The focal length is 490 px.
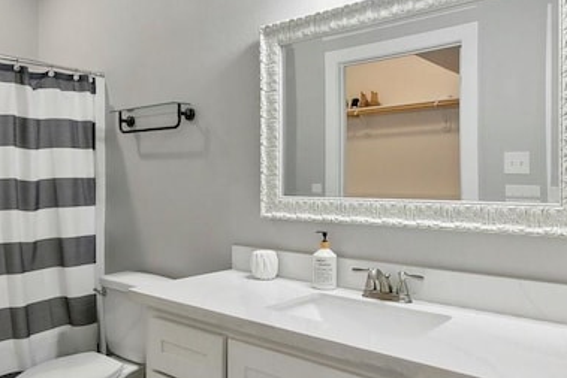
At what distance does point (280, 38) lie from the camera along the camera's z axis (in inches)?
72.7

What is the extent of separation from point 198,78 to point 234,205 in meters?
0.59

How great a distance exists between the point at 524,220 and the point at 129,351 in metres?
1.73

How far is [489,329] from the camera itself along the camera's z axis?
4.16ft

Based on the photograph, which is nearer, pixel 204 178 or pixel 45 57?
pixel 204 178

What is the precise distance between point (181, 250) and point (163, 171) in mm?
388

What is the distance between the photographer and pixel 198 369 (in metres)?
1.37

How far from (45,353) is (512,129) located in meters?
2.09

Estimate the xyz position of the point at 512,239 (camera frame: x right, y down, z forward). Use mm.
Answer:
(612, 139, 1441)

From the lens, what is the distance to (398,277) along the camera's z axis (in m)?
1.56

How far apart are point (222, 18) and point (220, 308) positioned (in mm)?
1270

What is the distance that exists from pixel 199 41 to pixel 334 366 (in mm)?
1525

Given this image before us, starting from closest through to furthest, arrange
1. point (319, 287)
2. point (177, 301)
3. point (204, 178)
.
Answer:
point (177, 301)
point (319, 287)
point (204, 178)

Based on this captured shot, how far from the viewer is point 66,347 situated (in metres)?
2.24

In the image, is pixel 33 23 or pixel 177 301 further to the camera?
pixel 33 23

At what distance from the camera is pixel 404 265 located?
1.60 meters

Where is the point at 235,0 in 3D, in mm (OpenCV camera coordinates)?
(-201, -769, 2004)

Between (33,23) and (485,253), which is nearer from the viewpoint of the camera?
(485,253)

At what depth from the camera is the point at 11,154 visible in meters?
2.06

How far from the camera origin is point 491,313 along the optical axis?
4.66 feet

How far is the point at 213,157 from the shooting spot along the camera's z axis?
2089 mm

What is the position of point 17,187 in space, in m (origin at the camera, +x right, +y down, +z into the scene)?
(-1.21, -0.01, 2.08)

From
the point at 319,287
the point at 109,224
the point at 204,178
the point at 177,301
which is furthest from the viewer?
the point at 109,224
